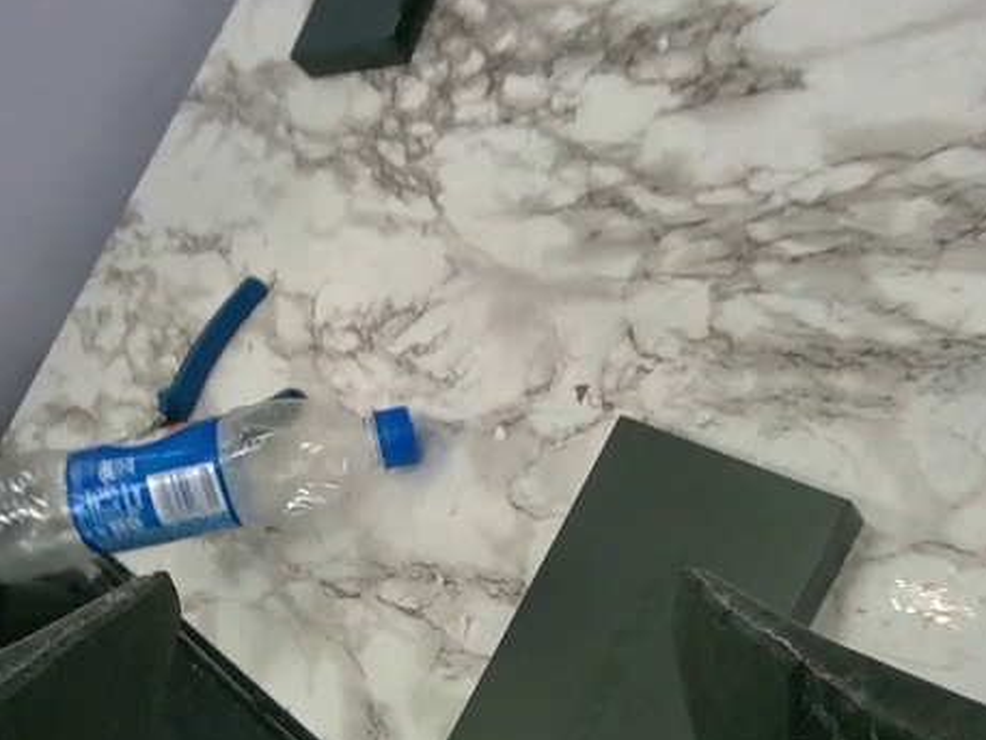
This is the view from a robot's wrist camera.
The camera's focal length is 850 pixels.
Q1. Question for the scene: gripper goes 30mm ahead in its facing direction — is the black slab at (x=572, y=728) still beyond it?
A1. yep

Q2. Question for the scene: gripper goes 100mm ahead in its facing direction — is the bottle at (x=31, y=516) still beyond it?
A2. yep

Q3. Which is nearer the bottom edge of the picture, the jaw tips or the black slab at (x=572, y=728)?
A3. The black slab at (x=572, y=728) is nearer the bottom of the picture than the jaw tips.

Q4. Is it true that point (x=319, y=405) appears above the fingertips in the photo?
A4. Yep.

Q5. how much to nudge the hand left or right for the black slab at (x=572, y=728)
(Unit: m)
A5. Close to 0.05m right.

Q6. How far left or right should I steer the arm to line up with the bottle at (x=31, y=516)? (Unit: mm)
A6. 207mm left or so.

